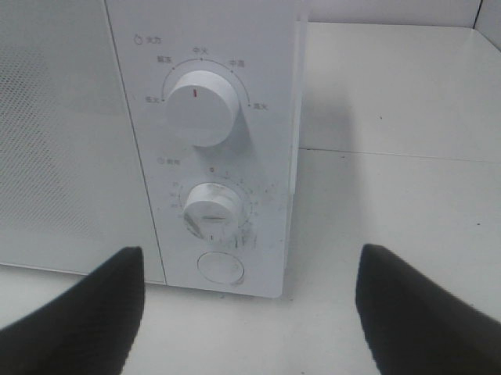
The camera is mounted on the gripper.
- Where should a robot be, left or right of the microwave at [150, 111], to pull it away from the side edge of the picture it's nearest?
- Right.
- Which way must the camera pan, right or left, for the microwave at [150, 111] to arrive at the middle of the frame?
- Left.
